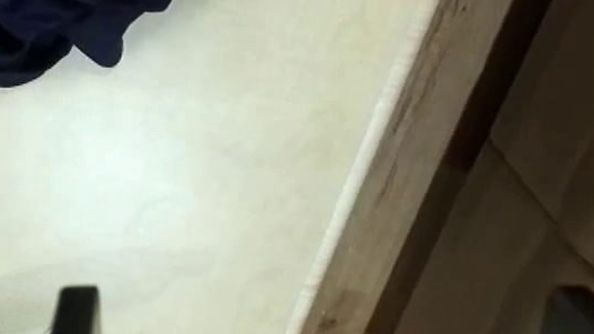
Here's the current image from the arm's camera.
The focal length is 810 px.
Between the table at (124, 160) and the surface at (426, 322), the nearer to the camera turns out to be the table at (124, 160).
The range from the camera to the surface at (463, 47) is 120.6 centimetres.
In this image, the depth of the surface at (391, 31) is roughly 66.2 centimetres.
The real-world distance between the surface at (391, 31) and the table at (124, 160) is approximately 23.5 centimetres.
